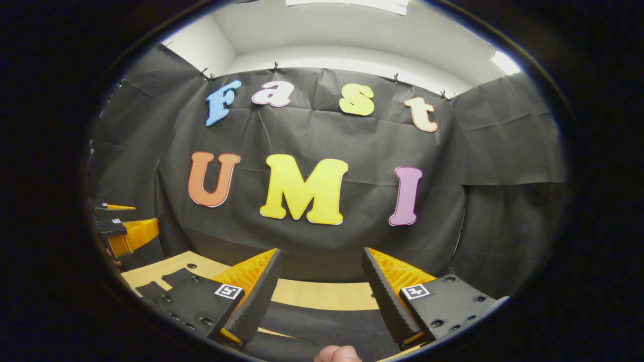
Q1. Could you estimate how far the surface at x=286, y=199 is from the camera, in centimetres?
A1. That's 69.6 centimetres.

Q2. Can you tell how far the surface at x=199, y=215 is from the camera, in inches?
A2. The camera is 23.1 inches from the surface at x=199, y=215.

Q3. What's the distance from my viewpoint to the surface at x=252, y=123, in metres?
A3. Somewhere near 0.717 metres.

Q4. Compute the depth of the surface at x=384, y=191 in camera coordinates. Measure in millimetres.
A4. Approximately 722 millimetres.

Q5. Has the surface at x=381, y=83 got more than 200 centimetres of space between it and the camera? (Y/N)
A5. N

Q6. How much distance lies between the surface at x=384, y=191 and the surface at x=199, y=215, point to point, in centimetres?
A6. Straight line: 89.0 centimetres.

